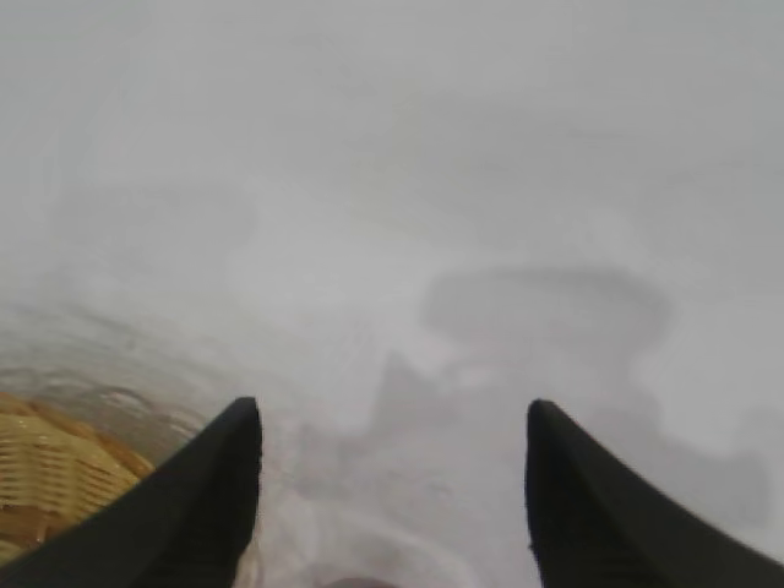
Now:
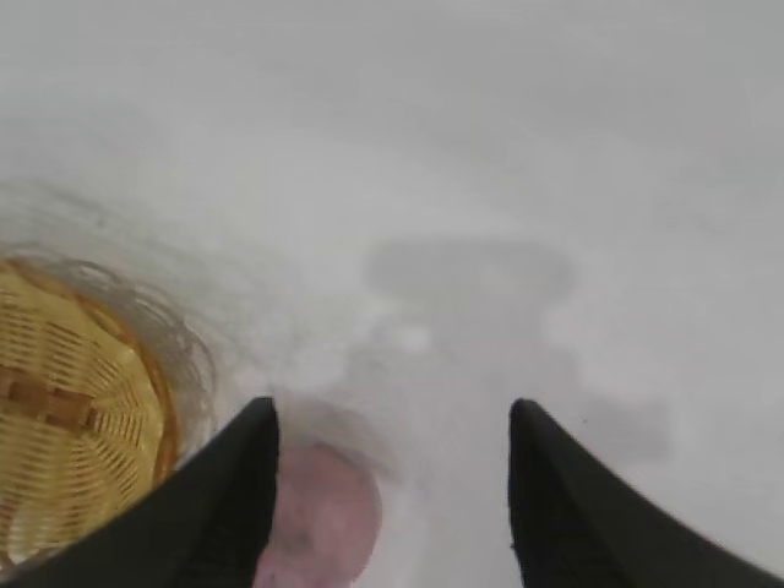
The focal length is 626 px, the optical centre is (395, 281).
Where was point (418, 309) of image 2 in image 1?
[479, 418]
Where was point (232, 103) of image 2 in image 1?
[259, 204]
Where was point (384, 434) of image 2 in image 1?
[453, 573]
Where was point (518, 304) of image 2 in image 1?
[599, 406]
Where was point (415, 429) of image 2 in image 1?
[490, 566]
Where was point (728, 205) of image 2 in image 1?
out of view
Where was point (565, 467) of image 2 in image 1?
on the gripper
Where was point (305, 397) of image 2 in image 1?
[358, 530]
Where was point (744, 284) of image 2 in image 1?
out of view
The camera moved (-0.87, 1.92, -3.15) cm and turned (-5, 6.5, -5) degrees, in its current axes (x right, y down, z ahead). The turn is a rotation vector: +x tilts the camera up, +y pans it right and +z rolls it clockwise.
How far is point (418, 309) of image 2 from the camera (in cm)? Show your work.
Match in image 1: (479, 418)
Lens distortion: small
Without the rotation = (479, 418) rotated by (5, -6.5, 5) degrees = (397, 364)
Shift in y = 364 - 309 = 55 px
Pixels from centre = 364 - 281 = 83 px
Depth = (focal length × move down - pixels from centre × move ahead) / shift = (626 × 1.92 - 83 × (-3.15)) / 55 = (1201.92 - (-261.45)) / 55 = 1463.37 / 55 = 26.6 cm
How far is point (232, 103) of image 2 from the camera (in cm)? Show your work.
Match in image 1: (259, 204)
Lens distortion: small
Without the rotation = (259, 204) rotated by (5, -6.5, 5) degrees = (190, 129)
Shift in x = 190 - 232 = -42 px
Pixels from centre = 190 - 395 = -205 px
Depth = (focal length × move right - pixels from centre × move ahead) / shift = (626 × (-0.87) - (-205) × (-3.15)) / (-42) = (-544.62 - 645.75) / (-42) = -1190.37 / (-42) = 28.3 cm
